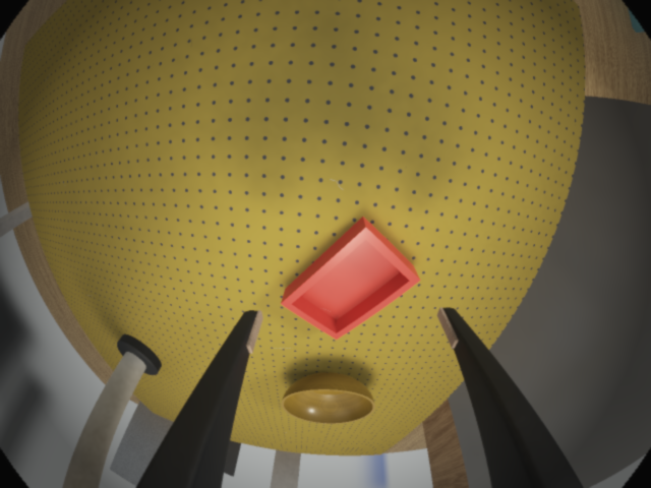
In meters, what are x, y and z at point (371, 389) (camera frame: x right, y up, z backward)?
(0.066, -0.207, -0.291)

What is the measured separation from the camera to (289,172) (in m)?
0.16

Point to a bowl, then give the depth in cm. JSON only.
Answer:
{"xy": [328, 401], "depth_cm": 29.1}

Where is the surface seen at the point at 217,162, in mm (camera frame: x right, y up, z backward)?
(-80, 61, -157)

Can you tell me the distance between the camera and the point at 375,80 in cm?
12.8

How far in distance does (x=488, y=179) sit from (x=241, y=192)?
0.19m

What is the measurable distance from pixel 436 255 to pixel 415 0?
0.20 metres

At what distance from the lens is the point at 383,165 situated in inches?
6.10

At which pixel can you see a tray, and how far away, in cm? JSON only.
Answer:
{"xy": [350, 281], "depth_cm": 19.7}

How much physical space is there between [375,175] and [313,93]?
7.1cm

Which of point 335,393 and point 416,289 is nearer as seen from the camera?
point 416,289

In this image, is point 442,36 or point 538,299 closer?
point 442,36

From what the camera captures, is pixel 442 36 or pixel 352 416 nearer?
pixel 442 36

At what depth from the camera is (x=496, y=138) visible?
0.14 meters

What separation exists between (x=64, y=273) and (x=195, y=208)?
36.4 cm

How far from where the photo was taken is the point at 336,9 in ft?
0.34

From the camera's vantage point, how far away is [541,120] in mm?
122

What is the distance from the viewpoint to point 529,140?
133 millimetres

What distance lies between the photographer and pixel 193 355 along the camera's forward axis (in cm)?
27.7
